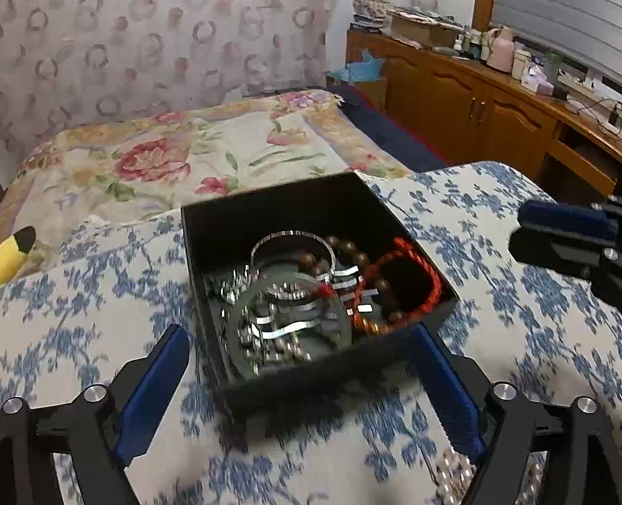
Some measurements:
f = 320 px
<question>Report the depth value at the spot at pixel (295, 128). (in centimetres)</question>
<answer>105.0</answer>
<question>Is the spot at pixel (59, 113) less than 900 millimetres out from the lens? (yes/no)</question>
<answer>No.</answer>
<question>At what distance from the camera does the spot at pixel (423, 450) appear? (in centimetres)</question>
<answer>15.0</answer>
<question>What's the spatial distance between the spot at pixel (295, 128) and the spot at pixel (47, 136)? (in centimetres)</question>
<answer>159.2</answer>
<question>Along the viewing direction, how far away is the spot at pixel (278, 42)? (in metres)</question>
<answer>1.685</answer>
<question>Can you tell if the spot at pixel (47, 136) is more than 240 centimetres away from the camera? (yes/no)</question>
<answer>No.</answer>
